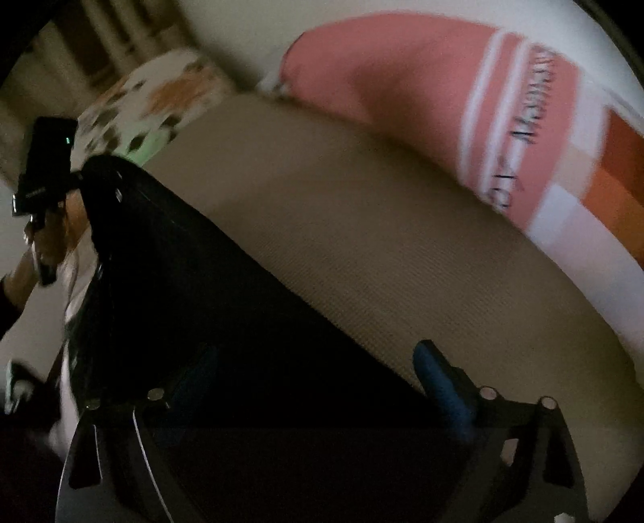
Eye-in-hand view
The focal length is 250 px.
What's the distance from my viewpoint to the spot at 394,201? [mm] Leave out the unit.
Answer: 228
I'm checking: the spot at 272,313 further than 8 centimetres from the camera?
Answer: yes
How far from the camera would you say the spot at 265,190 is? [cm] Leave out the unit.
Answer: 27.5
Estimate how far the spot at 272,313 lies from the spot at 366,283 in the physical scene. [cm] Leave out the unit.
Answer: 8.0
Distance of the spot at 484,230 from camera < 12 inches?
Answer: yes
